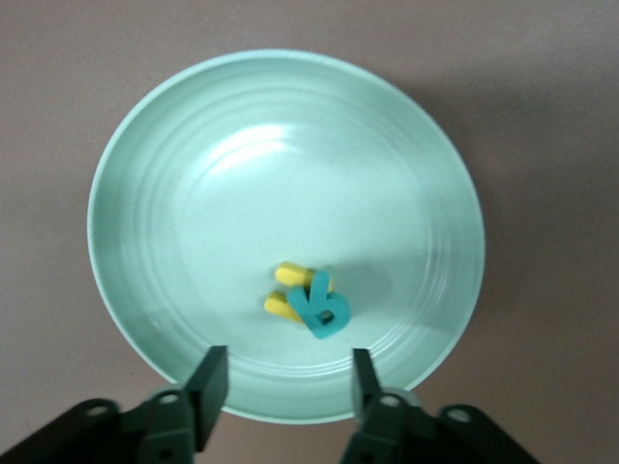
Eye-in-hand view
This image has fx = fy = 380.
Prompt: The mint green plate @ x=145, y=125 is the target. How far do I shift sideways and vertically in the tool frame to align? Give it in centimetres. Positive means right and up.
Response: [-6.9, 11.4]

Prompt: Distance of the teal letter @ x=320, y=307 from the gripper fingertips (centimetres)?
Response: 5.0

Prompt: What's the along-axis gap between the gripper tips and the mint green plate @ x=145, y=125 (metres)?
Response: 0.023

